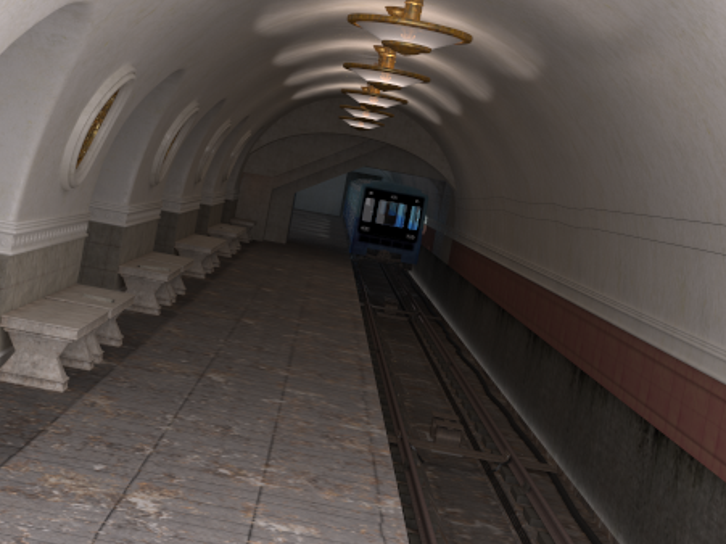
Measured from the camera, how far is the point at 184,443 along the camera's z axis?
32.7 feet

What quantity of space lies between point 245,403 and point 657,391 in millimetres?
3861

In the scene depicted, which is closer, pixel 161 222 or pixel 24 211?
pixel 24 211

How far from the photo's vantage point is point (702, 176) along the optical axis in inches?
455

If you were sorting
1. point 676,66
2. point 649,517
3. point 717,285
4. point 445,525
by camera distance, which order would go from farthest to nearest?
1. point 445,525
2. point 649,517
3. point 717,285
4. point 676,66

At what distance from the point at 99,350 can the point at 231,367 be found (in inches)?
63.2

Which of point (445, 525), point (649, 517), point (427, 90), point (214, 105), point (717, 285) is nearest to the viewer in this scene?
point (717, 285)

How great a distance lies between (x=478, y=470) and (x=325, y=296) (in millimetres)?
7116

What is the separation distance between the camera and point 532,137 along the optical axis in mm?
19683

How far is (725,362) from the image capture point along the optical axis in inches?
443

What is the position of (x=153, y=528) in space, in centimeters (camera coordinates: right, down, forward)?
(-111, 136, 764)

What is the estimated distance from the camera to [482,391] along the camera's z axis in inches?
925

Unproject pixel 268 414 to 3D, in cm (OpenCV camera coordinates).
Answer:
(-78, 116, 1172)

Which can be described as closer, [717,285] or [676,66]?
[676,66]

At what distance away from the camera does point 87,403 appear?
10.7 meters

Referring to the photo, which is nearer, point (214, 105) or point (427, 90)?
point (214, 105)

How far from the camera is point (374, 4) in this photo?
1589 centimetres

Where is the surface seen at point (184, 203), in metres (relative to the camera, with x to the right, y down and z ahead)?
(-2.93, -1.12, 23.27)

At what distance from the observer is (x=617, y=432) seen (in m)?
15.0

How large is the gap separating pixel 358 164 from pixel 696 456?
26580 millimetres

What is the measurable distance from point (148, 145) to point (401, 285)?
2701 cm

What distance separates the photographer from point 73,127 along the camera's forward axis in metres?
11.8

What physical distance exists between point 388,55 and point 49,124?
604cm
